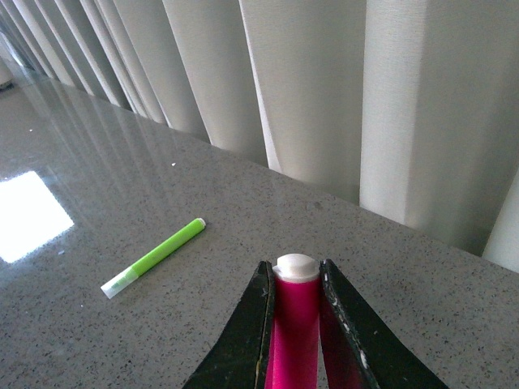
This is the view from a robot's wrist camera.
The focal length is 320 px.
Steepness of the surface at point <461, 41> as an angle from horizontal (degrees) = 88
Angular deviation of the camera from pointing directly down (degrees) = 53
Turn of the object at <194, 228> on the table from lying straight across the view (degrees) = 42
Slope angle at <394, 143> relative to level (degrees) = 82
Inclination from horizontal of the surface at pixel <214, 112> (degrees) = 84
